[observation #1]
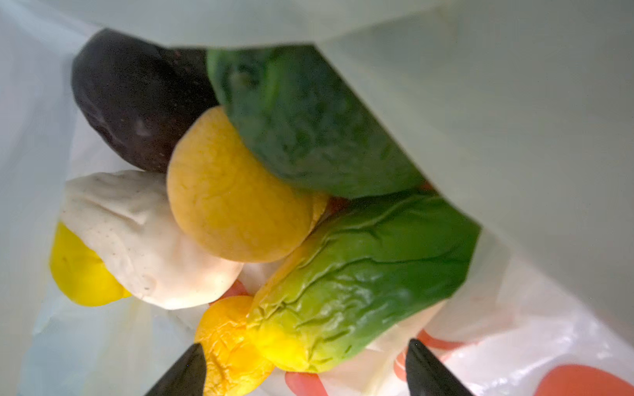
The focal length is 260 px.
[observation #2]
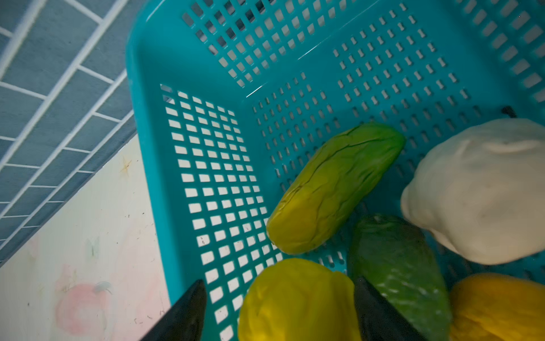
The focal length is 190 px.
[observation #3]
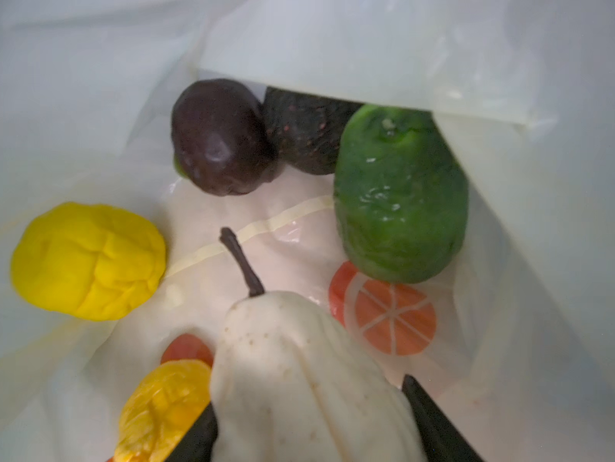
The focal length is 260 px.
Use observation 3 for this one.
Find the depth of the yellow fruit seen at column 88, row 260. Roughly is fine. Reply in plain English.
From where the picture was taken, the yellow fruit seen at column 88, row 260 is about 150 millimetres away.
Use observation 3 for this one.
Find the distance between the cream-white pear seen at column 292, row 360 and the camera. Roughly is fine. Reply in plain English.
The cream-white pear seen at column 292, row 360 lies at roughly 68 millimetres from the camera.
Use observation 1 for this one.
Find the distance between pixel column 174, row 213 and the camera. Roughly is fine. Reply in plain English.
Pixel column 174, row 213 is at a depth of 101 millimetres.
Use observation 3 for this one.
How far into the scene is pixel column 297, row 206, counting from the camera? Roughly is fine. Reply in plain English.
Judging by eye, pixel column 297, row 206 is 172 millimetres from the camera.
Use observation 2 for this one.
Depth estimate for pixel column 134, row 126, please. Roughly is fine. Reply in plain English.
The photo places pixel column 134, row 126 at a depth of 326 millimetres.
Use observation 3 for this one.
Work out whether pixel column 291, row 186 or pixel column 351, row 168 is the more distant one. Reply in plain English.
Of pixel column 291, row 186 and pixel column 351, row 168, the one farther from the camera is pixel column 291, row 186.
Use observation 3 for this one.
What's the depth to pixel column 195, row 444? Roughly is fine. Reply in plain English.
Looking through the camera, pixel column 195, row 444 is about 62 millimetres away.
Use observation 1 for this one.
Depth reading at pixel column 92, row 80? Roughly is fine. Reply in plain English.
The camera is separated from pixel column 92, row 80 by 99 millimetres.
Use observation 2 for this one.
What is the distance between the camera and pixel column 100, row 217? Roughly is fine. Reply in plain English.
Pixel column 100, row 217 appears at a camera distance of 327 millimetres.
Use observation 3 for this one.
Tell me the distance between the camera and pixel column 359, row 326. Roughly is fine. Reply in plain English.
Along the camera's viewing axis, pixel column 359, row 326 is 149 millimetres out.
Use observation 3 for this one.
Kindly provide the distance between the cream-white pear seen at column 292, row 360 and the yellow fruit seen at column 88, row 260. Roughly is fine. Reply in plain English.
The distance from the cream-white pear seen at column 292, row 360 to the yellow fruit seen at column 88, row 260 is 145 millimetres.
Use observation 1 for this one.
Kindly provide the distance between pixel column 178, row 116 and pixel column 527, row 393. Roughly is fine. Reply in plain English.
The segment joining pixel column 178, row 116 and pixel column 527, row 393 has a length of 192 millimetres.
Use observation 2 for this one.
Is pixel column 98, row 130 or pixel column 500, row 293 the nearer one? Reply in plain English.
Between pixel column 98, row 130 and pixel column 500, row 293, the lens is nearest to pixel column 500, row 293.
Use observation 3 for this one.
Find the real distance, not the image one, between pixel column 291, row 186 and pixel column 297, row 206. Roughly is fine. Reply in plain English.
Pixel column 291, row 186 and pixel column 297, row 206 sit about 14 millimetres from each other.
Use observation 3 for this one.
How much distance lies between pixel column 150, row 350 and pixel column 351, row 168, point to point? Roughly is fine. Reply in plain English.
The estimated distance from pixel column 351, row 168 to pixel column 150, row 350 is 192 millimetres.
